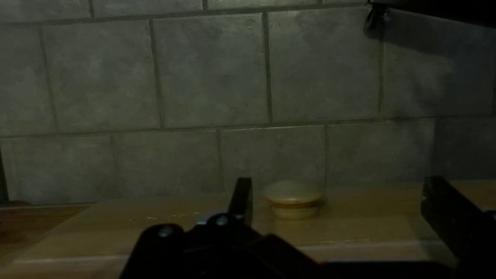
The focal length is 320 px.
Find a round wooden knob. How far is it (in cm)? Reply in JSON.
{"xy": [293, 197], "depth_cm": 20.8}
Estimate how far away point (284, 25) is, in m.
0.849
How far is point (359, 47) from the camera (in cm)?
85.3
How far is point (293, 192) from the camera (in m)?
0.215
